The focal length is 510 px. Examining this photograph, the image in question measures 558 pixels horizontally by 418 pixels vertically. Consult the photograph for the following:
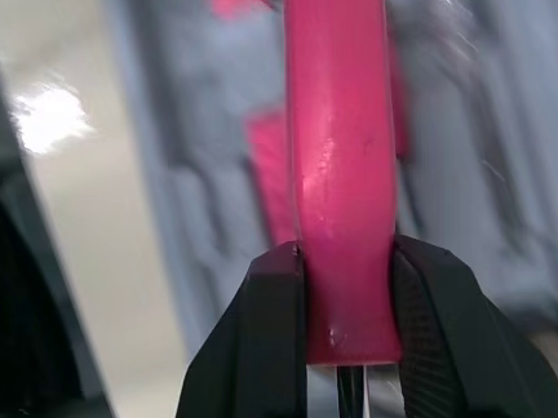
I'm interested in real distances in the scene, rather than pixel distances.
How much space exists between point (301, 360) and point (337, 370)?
31 millimetres

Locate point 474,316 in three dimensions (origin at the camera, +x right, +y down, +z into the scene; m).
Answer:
(0.026, 0.014, 0.066)

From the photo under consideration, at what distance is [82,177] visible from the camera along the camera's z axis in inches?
7.59

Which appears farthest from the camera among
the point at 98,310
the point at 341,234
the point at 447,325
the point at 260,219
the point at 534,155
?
the point at 98,310

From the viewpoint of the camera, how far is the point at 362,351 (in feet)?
0.28

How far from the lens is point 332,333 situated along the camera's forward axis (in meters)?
0.09

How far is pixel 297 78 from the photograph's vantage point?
0.09 metres

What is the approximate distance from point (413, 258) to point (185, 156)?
0.10 metres

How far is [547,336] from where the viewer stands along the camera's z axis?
13.7 cm

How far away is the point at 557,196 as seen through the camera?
0.14 metres

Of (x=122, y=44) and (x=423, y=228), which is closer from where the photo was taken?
(x=423, y=228)

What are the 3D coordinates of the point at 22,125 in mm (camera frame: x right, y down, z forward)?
(-100, -33, 201)

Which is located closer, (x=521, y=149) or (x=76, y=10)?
(x=521, y=149)

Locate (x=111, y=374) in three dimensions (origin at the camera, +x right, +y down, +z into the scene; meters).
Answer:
(-0.062, 0.062, 0.189)

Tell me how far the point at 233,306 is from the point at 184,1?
0.13m

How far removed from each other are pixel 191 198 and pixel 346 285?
0.297 feet

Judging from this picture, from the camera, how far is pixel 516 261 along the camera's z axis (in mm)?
139

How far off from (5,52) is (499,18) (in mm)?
183

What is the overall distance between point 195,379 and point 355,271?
0.114ft

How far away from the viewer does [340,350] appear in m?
0.09

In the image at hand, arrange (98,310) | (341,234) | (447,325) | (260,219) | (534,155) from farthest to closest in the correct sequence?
1. (98,310)
2. (260,219)
3. (534,155)
4. (341,234)
5. (447,325)

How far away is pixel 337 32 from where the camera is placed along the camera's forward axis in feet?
0.29

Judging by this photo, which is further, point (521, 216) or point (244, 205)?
point (244, 205)
